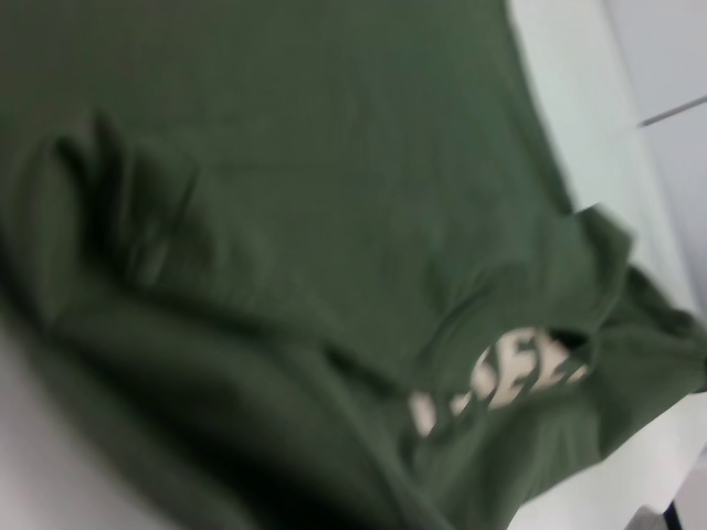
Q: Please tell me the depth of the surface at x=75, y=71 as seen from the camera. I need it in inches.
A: 9 in.
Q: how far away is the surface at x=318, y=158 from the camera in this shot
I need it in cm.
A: 33 cm.
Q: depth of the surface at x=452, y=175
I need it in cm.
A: 44 cm.
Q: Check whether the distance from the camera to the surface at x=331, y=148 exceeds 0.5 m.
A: No.
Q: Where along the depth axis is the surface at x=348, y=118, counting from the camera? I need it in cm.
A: 37 cm.
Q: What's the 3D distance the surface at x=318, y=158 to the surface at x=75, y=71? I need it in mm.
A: 126 mm.
